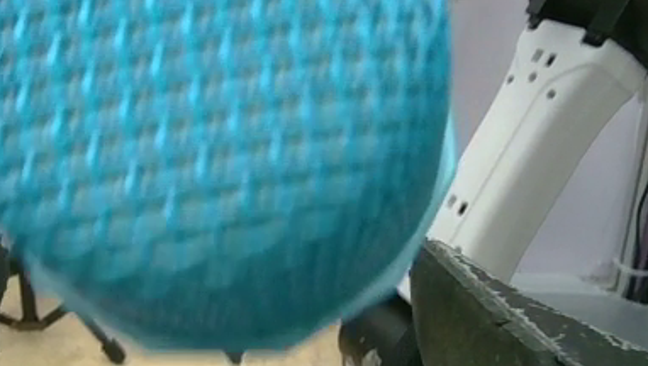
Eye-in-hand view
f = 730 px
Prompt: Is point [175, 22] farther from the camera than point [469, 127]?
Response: no

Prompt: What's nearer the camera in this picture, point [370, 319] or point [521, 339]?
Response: point [521, 339]

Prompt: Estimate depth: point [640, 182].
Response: 75.0 centimeters

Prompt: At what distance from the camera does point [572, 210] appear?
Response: 78.0 centimeters

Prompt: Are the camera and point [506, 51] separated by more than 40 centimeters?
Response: yes

